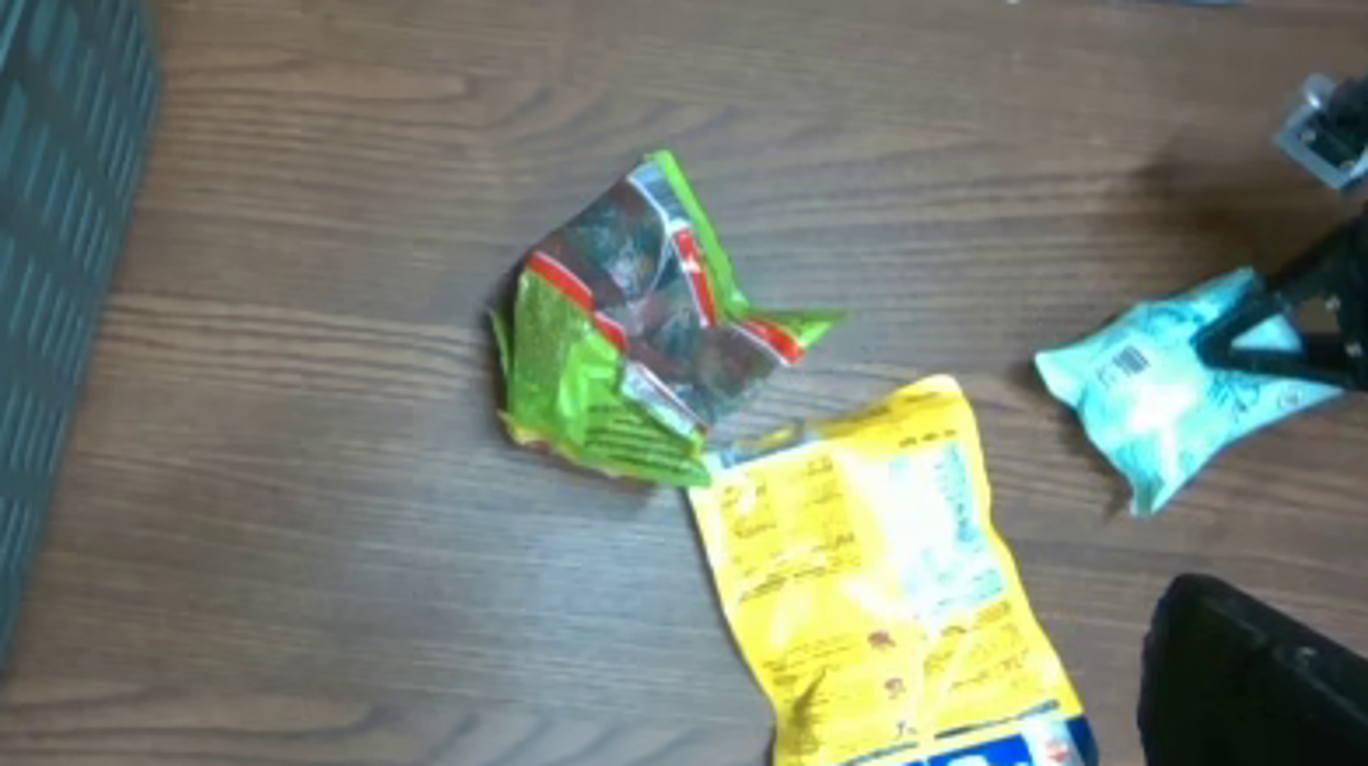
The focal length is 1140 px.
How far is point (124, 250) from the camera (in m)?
0.514
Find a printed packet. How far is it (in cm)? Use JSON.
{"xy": [893, 645], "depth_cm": 47.8}
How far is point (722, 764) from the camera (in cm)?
47.5
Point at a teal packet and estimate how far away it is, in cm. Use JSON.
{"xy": [1166, 407], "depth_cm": 49.6}
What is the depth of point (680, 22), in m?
0.571
